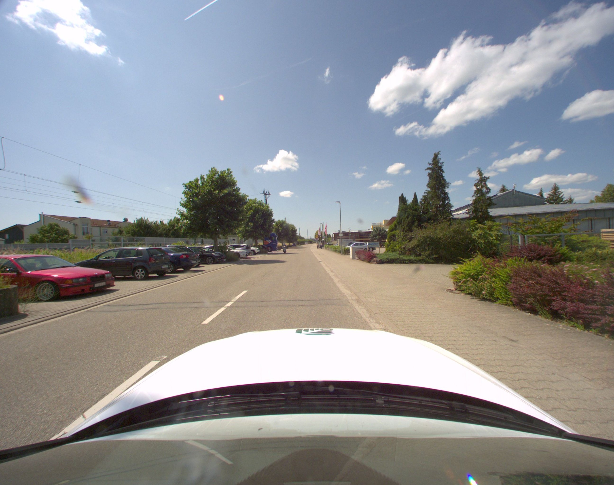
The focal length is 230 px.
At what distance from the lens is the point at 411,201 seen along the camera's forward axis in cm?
1941

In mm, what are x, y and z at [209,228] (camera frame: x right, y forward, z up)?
(-9345, 21031, 1141)

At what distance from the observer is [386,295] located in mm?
6222

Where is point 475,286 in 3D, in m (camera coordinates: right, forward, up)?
(4.16, 5.82, -1.15)

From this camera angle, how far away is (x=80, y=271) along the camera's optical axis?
7137mm

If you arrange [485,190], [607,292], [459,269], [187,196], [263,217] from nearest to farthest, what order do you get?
[607,292]
[459,269]
[485,190]
[187,196]
[263,217]

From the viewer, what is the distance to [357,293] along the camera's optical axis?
6.78 m

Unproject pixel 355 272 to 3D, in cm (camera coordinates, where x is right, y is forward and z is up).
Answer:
(213, 1108, -152)

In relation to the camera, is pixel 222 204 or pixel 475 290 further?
pixel 222 204

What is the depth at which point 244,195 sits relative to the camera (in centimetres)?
2062

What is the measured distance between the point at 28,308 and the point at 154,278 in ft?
17.0

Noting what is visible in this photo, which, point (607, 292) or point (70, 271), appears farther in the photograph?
point (70, 271)

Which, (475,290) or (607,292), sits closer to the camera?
(607,292)

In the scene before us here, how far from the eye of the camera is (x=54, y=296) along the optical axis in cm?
644

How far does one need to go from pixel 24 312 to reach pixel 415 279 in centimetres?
1117

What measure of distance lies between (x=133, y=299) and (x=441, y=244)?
15781 millimetres

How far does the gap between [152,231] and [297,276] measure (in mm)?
49546

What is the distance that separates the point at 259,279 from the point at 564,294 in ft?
29.4

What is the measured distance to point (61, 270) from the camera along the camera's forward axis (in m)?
6.89

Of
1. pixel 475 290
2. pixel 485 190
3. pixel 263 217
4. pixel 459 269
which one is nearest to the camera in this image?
pixel 475 290

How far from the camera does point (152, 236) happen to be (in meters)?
47.8

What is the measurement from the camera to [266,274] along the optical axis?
11.2 meters

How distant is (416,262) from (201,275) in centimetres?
1300
